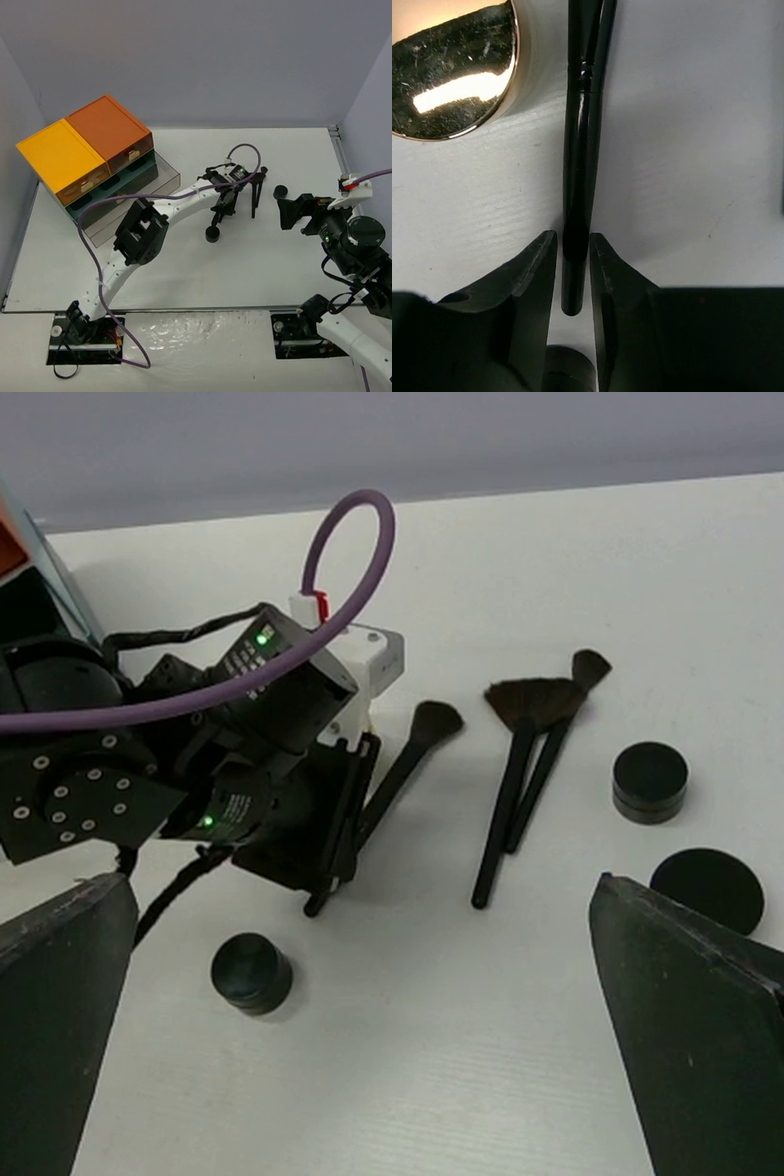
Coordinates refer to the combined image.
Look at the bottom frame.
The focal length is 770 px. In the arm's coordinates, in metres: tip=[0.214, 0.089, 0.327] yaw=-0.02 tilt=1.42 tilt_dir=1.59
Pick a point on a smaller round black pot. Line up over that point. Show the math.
Smaller round black pot: at (251, 974)
Where the gripper would land: (510, 1134)
Error right in the image ≈ -0.146 m
Error up in the image ≈ 0.092 m
Image right, in the arm's axes = (cos(yaw), sin(yaw)) = (cos(-0.02), sin(-0.02)) = (1.000, -0.020)
Image up, in the arm's axes = (-sin(yaw), cos(yaw)) = (0.020, 1.000)
Move = error right * image right + error up * image up = -0.146 * (1.000, -0.020) + 0.092 * (0.020, 1.000) = (-0.144, 0.095) m
New position = tip + move = (0.214, 0.089) + (-0.144, 0.095) = (0.070, 0.184) m
Distance to move = sqrt((-0.144)^2 + 0.095^2) = 0.173 m
Lined up before the move (within 0.02 m)? 0.173 >= 0.02, so no
